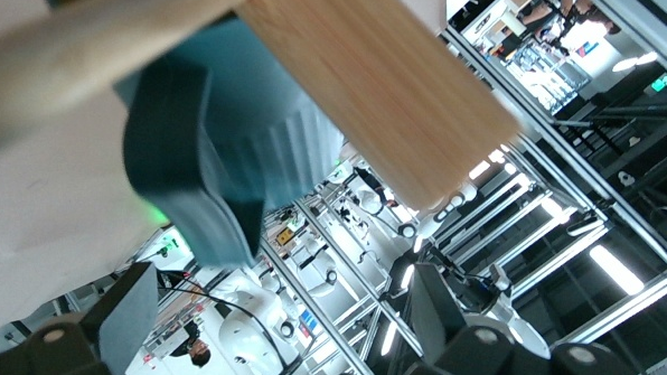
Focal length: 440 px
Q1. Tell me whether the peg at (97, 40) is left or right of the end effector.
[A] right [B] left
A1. B

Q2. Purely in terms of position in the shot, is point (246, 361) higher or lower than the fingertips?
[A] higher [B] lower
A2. B

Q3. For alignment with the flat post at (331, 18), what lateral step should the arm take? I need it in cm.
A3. Right 1.4 centimeters

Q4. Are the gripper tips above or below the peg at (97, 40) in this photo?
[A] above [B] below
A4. B

